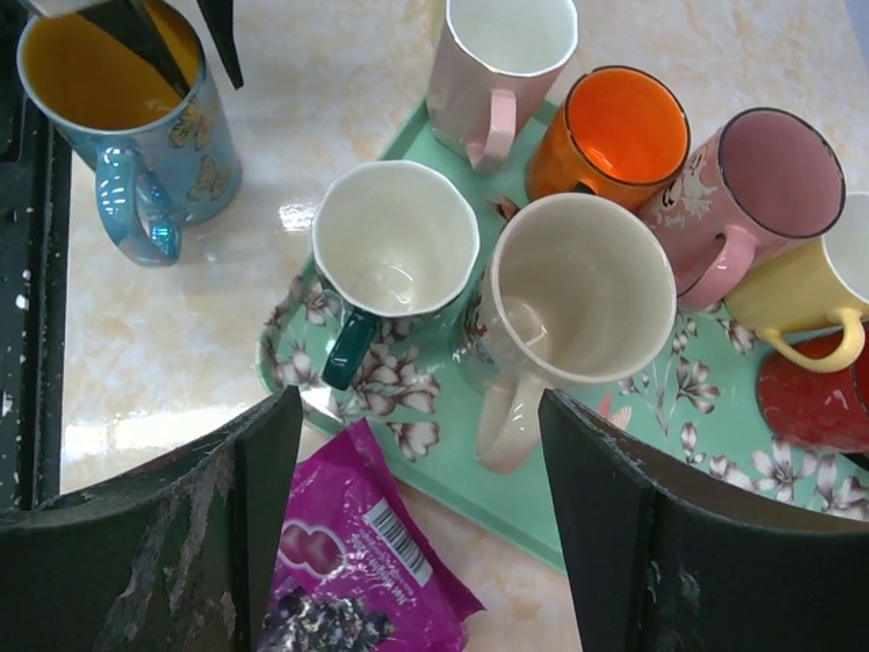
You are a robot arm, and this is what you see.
Prompt: For a person standing where the camera is and facing the same way, which hand, left or right, is farther from the cream mug @ (572, 306)?
Response: left

Prompt: If a horizontal line sweeps up the photo from its bottom edge, which would it touch first, the pink mug @ (503, 55) or the cream mug @ (572, 306)?
Response: the cream mug

Prompt: If this image were a map with north pointing down, which of the cream mug @ (572, 306) or the pink mug @ (503, 55) would lie further north?
Response: the cream mug

